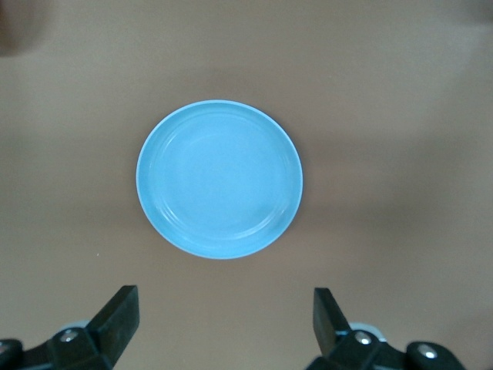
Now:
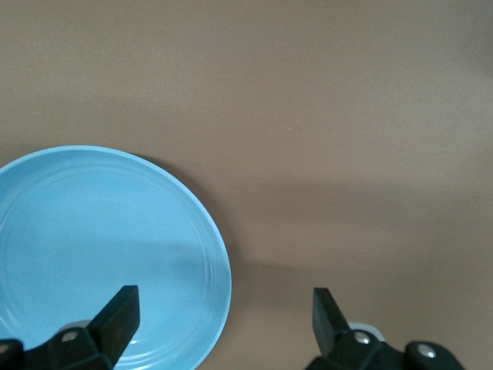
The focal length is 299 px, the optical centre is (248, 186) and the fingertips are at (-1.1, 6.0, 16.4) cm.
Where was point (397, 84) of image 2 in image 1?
[399, 37]
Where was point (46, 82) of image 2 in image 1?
[175, 63]
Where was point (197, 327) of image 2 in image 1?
[276, 215]
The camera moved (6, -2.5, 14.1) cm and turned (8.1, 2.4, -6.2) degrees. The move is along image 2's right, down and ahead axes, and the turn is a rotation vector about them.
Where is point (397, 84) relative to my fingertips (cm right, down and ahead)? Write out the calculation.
Same point in image 1: (399, 37)
Lens distortion: small
Corrected for the turn = (399, 37) rotated by (-8.1, -2.4, 6.2) degrees = (388, 104)
Shift in y = 104 - 84 = 20 px
Pixels from centre = 104 - 186 = -82 px
Depth = (focal length · move down - pixels from centre · move ahead) / shift = (299 · (-2.5) - (-82) · 14.1) / 20 = (-747.5 - (-1156.2)) / 20 = 408.7 / 20 = 20.4 cm
Right of the camera = (x - centre x) · depth / focal length = (397 - 248) · 20.4 / 299 = 10.2 cm
Down from the camera = (y - centre y) · depth / focal length = (84 - 186) · 20.4 / 299 = -7.0 cm
From the fingertips = (right, down, depth) - fingertips = (10.2, -7.0, 20.4) - (-1.1, 6.0, 16.4) = (11.3, -13.0, 4.0) cm
Between the fingers? no
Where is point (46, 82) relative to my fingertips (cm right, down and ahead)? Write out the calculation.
Same point in image 1: (175, 63)
Lens distortion: small
Corrected for the turn = (175, 63) rotated by (-8.1, -2.4, 6.2) degrees = (176, 102)
Shift in x = 176 - 46 = 130 px
Pixels from centre = 176 - 248 = -72 px
Depth = (focal length · move right - pixels from centre · move ahead) / shift = (299 · 6 - (-72) · 14.1) / 130 = (1794 - (-1015.2)) / 130 = 2809.2 / 130 = 21.6 cm
Right of the camera ≈ -14.8 cm
Down from the camera ≈ -7.6 cm
From the fingertips = (right, down, depth) - fingertips = (-14.8, -7.6, 21.6) - (-1.1, 6.0, 16.4) = (-13.7, -13.6, 5.2) cm
Between the fingers? no
